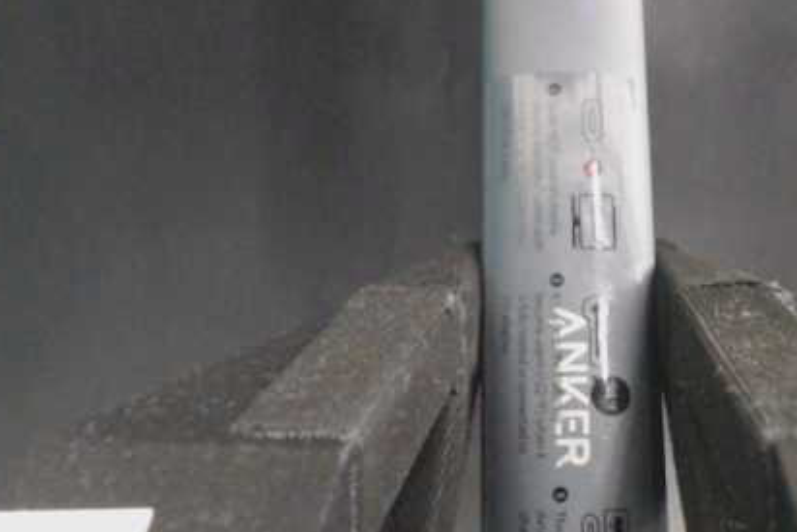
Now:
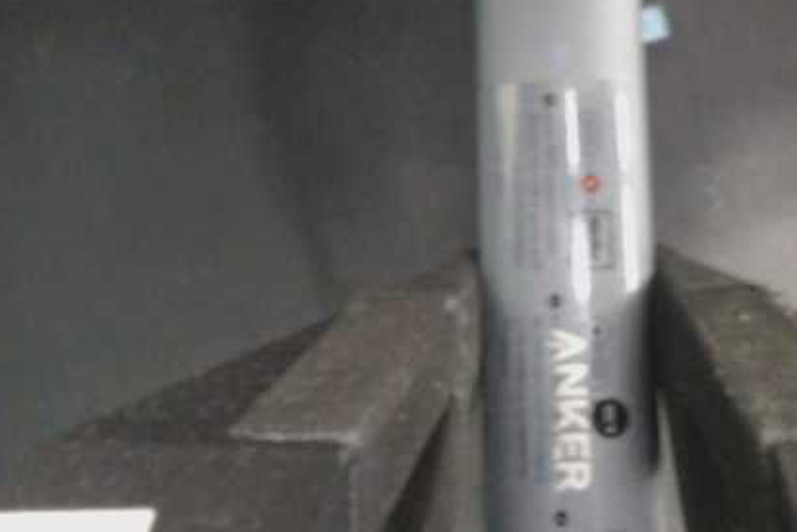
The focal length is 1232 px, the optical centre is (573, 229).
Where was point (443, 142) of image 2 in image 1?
[403, 53]
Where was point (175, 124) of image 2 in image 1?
out of view
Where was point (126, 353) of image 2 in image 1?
[35, 202]
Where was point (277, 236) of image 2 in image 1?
[219, 114]
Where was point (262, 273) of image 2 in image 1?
[195, 146]
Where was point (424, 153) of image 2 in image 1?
[382, 61]
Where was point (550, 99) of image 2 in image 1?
moved
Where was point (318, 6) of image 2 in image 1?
out of view
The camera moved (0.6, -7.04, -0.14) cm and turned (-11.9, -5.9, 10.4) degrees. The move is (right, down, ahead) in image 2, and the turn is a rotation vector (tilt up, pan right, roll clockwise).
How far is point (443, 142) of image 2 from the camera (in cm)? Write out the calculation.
Same point in image 1: (403, 53)
Lens distortion: small
Without the rotation = (403, 53) rotated by (11.9, 5.9, -10.4) degrees = (471, -191)
Disparity in y = -191 - 142 = -333 px
Pixels from centre = -191 - 229 = -420 px
Depth = (focal length × move down - pixels from centre × move ahead) / disparity = (1232 × (-7.04) - (-420) × (-0.14)) / (-333) = (-8673.28 - 58.8) / (-333) = -8732.08 / (-333) = 26.2 cm
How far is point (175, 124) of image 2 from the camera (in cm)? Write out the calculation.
Same point in image 1: out of view, so can't triangulate
Estimated depth ≈ 26.8 cm
